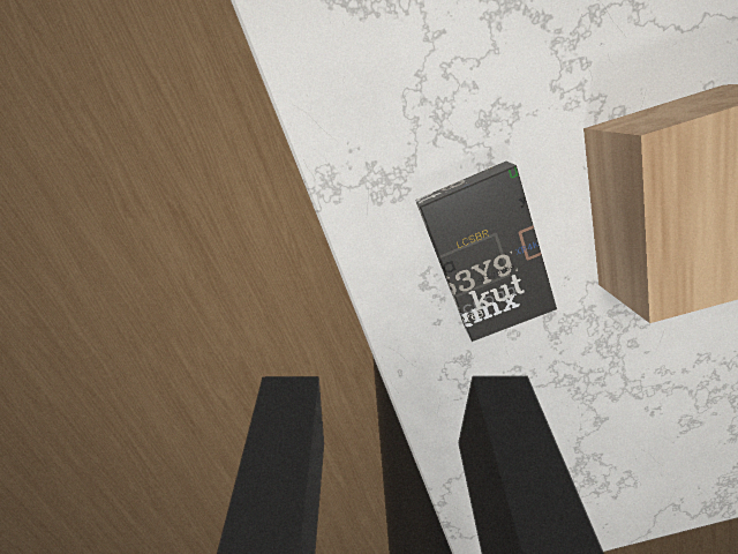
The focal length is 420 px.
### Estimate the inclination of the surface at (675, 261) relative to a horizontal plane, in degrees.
Approximately 0 deg.

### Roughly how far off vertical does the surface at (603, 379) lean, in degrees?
Approximately 90 deg.

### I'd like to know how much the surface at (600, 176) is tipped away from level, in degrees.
Approximately 90 deg.

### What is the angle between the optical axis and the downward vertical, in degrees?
Approximately 23 deg.

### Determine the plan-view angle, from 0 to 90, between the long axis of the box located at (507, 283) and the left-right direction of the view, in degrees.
Approximately 67 deg.

